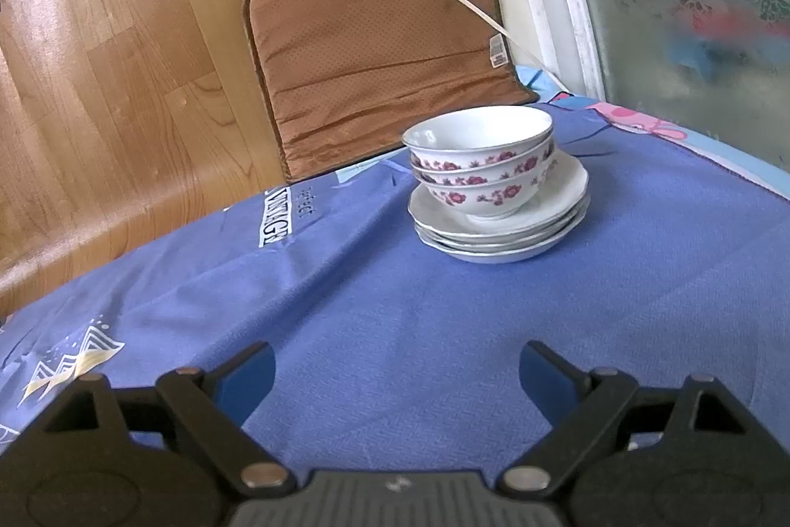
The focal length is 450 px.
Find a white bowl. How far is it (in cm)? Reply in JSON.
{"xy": [538, 154], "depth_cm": 22.8}
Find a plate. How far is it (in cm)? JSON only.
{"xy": [564, 186], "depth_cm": 25.0}
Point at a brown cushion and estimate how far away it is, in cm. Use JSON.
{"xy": [363, 49], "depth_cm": 57.4}
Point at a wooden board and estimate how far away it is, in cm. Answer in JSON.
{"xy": [98, 117], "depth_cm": 53.3}
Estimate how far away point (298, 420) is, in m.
0.203
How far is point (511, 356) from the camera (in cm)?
19.8
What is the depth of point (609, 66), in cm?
58.8
